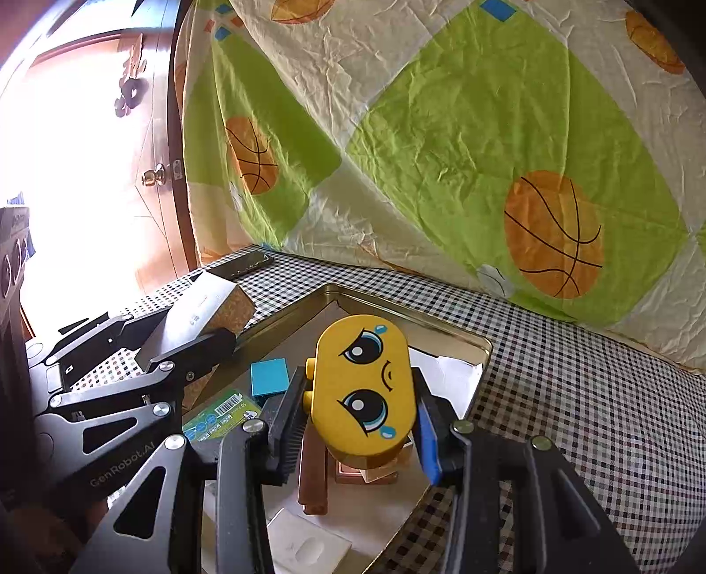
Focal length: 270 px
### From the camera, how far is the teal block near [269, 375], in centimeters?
20.8 centimeters

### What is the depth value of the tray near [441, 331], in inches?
10.0 inches

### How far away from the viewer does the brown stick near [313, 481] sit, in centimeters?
13.9 centimeters

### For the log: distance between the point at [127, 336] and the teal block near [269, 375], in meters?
0.118 meters

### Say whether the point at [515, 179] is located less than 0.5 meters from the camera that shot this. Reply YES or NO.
YES

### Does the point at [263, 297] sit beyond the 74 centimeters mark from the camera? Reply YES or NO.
NO

